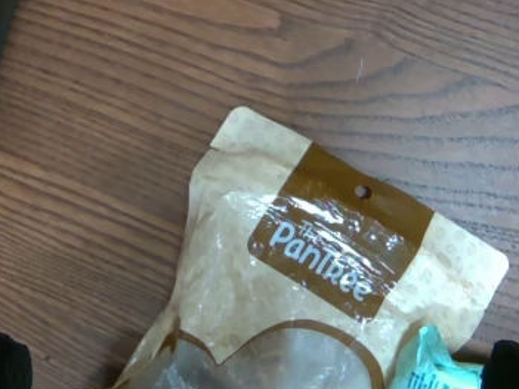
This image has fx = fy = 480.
Measured only along the gripper's pointing direction, how far away from the fingertips is the brown Panitee snack bag seen at (327, 265)? Use a full sentence.
For the fingertips to be even with the brown Panitee snack bag seen at (327, 265), the arm must advance 11.6 centimetres.
how much do we shift the wrist sideways to center the fingers on the brown Panitee snack bag seen at (327, 265)
Use a full sentence.
Compared with the fingertips, the brown Panitee snack bag seen at (327, 265) sits off to the side by 3.6 centimetres right.
